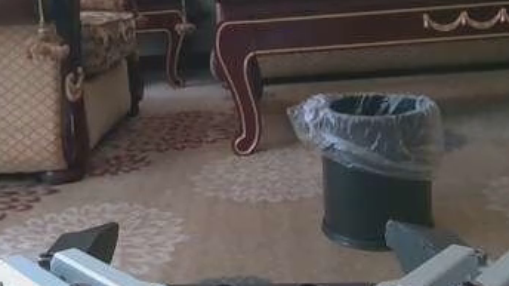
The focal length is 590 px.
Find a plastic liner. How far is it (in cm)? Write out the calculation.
Position in the image: (388, 135)
Endpoints: (295, 131), (443, 139)
Size in the image = sqrt((443 - 295)^2 + (139 - 131)^2) = 148 px
Real size ≈ 28.1 cm
Distance from the camera = focal length * real size / size in the image = 590 * 28.1 / 148 = 112.0 cm
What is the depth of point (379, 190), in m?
1.09
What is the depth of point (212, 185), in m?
1.55
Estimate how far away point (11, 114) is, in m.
1.59
